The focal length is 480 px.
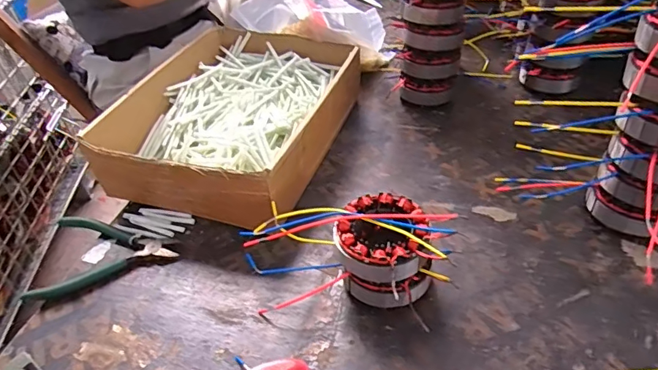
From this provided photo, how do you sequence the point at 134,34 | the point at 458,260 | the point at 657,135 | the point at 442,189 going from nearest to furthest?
the point at 657,135 < the point at 458,260 < the point at 442,189 < the point at 134,34

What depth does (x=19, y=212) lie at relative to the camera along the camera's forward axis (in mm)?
1092

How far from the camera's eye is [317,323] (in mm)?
447

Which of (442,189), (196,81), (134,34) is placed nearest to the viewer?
(442,189)

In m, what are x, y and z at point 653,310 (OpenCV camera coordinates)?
(0.295, 0.114, 0.438)

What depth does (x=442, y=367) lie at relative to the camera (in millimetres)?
408

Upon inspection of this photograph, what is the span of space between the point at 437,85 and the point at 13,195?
0.951 m

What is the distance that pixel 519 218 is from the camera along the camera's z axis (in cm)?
53.5

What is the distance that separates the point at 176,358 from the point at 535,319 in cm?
32.6

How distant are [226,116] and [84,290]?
26.4 centimetres

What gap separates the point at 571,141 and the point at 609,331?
0.971 ft

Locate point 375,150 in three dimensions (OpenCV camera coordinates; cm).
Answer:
(6.2, -4.6, 64.4)

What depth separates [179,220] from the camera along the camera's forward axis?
21.83 inches

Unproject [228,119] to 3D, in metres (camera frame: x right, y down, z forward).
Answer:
(-0.127, -0.083, 0.608)

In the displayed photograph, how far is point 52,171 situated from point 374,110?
94.2 cm

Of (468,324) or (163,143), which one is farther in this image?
(163,143)

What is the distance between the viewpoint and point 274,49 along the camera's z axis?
0.716 metres

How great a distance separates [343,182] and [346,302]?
0.182m

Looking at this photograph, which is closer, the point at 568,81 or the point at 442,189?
the point at 442,189

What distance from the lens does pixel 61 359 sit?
430 mm

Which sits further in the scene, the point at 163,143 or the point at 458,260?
the point at 163,143

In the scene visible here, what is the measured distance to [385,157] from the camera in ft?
2.069

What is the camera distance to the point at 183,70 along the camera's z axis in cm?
68.0
